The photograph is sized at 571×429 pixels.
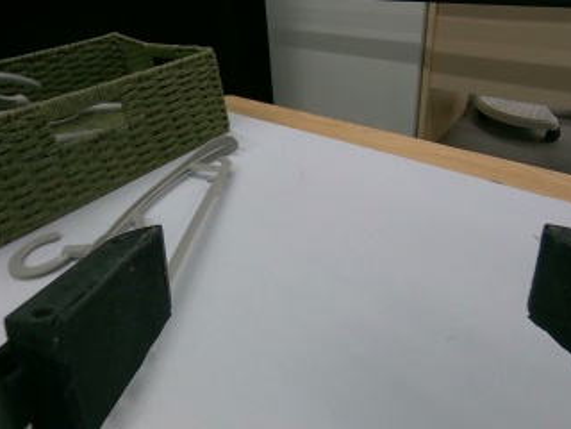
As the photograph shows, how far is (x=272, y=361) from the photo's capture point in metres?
0.272

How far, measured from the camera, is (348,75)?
64.60 inches

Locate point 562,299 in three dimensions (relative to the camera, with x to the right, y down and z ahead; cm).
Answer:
(6.3, 1.9, 8.3)

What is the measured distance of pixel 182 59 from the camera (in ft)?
1.654

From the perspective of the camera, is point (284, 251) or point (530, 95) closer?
point (284, 251)

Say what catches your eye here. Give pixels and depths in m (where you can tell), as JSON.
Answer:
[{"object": "basket", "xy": [70, 152], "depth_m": 0.441}, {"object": "loose hanger", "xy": [206, 211]}]

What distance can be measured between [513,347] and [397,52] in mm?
1430

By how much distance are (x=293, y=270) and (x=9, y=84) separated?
0.530 metres

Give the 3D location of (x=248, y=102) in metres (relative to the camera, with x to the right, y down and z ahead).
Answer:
(-0.064, -0.199, 0.697)

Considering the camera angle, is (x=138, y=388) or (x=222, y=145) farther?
(x=222, y=145)

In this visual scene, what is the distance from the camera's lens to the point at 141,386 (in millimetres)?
270

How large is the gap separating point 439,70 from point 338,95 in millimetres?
464

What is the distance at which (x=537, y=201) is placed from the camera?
37.5 centimetres

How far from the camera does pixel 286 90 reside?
1.887 m

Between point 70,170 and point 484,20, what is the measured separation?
1334 mm

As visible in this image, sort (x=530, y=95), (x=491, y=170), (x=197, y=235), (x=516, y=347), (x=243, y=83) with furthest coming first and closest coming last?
(x=243, y=83), (x=530, y=95), (x=491, y=170), (x=197, y=235), (x=516, y=347)

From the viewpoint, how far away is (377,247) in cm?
35.2

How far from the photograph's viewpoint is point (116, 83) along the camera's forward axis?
0.454 m
